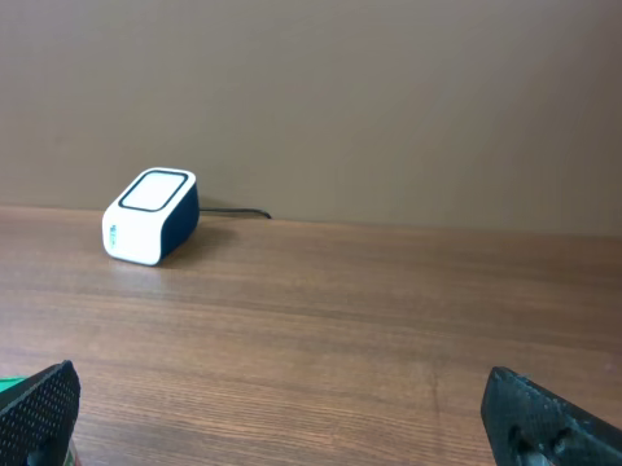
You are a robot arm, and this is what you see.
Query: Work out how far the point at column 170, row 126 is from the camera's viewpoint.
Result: approx. 0.596 meters
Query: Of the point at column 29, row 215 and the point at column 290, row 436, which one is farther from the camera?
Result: the point at column 29, row 215
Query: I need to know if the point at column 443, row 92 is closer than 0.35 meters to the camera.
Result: no
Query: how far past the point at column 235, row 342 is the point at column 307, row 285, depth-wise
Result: approx. 0.092 meters
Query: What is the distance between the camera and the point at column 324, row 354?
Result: approx. 0.378 meters
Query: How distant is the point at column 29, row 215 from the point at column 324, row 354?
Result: approx. 0.555 meters
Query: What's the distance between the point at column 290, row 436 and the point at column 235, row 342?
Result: approx. 0.115 meters
